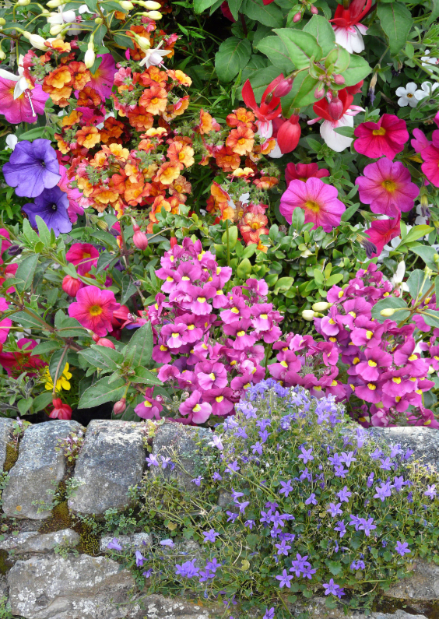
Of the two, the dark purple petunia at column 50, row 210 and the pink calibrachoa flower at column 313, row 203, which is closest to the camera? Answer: pink calibrachoa flower
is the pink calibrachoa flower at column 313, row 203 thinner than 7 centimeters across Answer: Yes.
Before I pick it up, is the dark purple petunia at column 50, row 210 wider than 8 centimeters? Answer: No.
